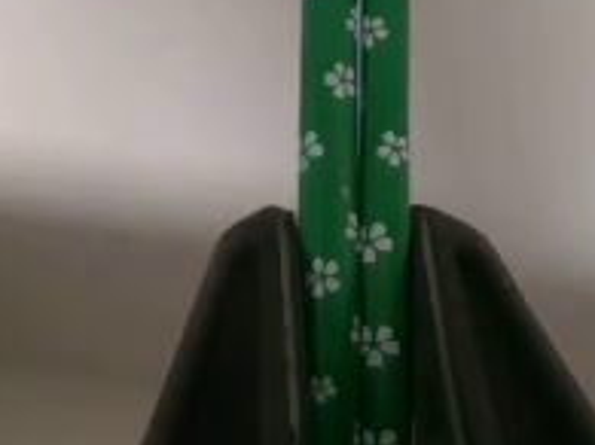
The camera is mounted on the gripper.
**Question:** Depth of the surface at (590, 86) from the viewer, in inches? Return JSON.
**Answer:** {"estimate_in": 12.6}

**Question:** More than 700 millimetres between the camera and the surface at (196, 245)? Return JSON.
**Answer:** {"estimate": false}

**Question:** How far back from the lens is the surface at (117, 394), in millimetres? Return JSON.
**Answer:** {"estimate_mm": 332}

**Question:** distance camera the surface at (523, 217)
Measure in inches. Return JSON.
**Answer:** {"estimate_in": 13.0}

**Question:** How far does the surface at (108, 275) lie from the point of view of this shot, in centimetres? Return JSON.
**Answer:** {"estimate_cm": 34.2}

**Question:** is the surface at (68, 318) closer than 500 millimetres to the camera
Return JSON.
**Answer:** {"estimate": true}

